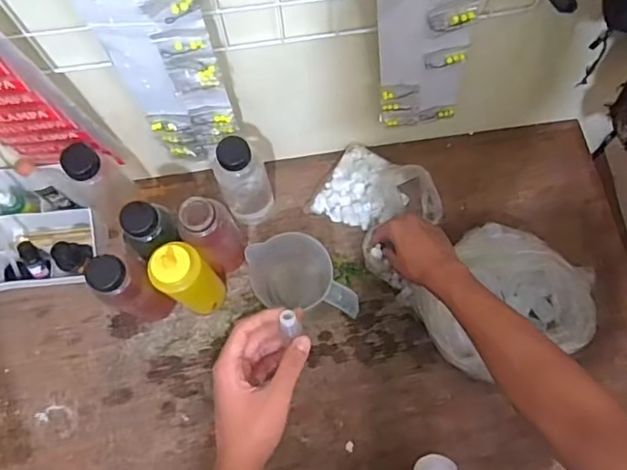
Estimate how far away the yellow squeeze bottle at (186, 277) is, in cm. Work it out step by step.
Opposite edges: (154, 251), (222, 305)
Actual size ~ 10.8 cm
Size in the image = sqrt((222 - 154)**2 + (305 - 251)**2) = 87 px
Focal length ~ 540 px
Distance = focal length * actual size / size in the image = 540 * 10.8 / 87 = 67.0 cm
